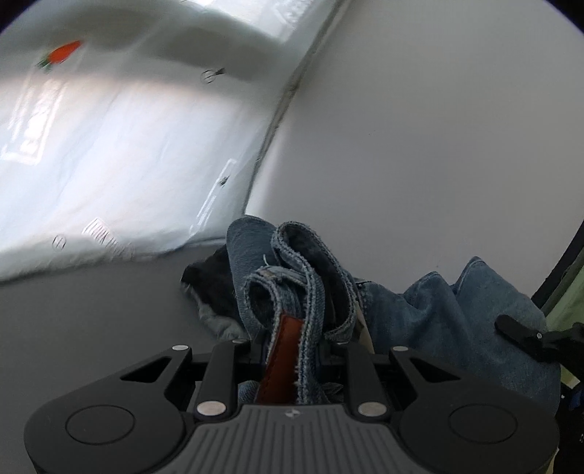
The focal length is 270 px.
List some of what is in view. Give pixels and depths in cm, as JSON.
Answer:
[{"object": "jeans", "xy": [292, 292], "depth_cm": 12.2}]

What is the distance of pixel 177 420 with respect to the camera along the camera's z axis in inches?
2.09

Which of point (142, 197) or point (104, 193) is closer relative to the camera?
point (104, 193)

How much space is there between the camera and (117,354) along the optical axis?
1.231 feet

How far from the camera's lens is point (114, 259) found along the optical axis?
0.53 metres

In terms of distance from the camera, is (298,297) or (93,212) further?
(93,212)

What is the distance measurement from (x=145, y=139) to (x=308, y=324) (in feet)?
1.63

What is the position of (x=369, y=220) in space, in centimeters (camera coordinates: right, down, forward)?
(16.1, -9.5, 56.9)

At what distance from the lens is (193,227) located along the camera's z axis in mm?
671

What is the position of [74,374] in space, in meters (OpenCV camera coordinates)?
(-0.345, 0.172, 0.303)

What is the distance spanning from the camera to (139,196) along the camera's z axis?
0.50 meters

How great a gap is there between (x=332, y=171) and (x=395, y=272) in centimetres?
26.6

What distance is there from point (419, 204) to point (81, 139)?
0.64 meters

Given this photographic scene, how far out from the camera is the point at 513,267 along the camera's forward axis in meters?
0.39

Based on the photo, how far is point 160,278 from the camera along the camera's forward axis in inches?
22.16

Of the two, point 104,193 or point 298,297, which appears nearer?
point 298,297

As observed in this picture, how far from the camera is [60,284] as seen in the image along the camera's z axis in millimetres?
406

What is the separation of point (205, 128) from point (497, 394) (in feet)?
1.98
